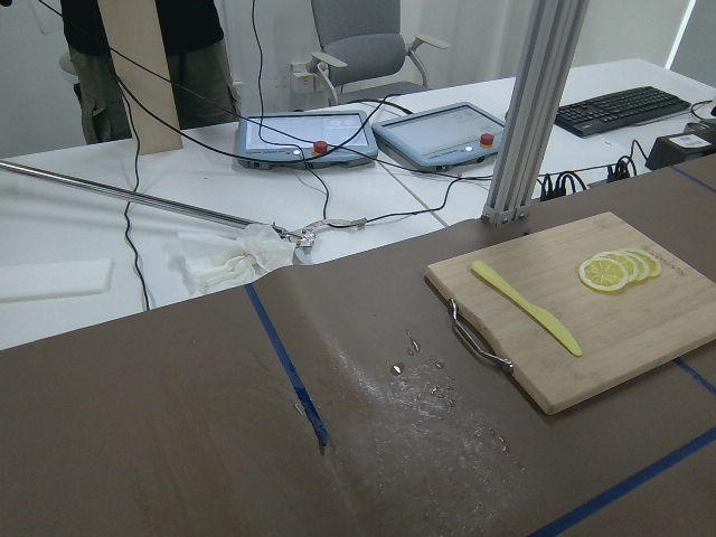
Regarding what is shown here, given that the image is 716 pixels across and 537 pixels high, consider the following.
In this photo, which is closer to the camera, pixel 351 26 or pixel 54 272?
pixel 54 272

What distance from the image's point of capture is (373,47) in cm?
220.8

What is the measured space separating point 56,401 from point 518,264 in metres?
0.547

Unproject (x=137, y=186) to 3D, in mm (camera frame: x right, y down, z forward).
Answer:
(-431, -166, 1012)

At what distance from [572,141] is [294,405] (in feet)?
3.381

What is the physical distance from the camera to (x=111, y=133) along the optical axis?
1.356 m

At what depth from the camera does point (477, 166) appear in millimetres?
1127

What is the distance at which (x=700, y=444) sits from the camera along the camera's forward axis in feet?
1.642

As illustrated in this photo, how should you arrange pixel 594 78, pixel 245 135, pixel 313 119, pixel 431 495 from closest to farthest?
pixel 431 495 → pixel 245 135 → pixel 313 119 → pixel 594 78

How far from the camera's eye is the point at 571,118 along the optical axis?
1.308 metres

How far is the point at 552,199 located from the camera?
0.831 metres

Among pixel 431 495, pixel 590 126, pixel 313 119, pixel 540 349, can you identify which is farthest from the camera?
pixel 590 126

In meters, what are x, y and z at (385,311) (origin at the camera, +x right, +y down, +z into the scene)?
(0.032, 0.048, 0.622)

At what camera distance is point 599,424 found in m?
0.513

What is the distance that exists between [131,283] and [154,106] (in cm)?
44.0

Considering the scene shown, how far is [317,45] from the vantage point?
2.545 metres

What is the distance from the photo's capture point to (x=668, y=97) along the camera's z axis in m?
1.438

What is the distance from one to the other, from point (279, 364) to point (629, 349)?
38.2cm

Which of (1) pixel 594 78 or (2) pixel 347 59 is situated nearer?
(1) pixel 594 78

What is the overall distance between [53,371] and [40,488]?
0.131 m

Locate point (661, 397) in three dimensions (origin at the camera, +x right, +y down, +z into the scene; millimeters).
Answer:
(316, 132, 542)

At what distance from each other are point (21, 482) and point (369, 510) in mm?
298

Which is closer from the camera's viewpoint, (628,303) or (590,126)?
(628,303)
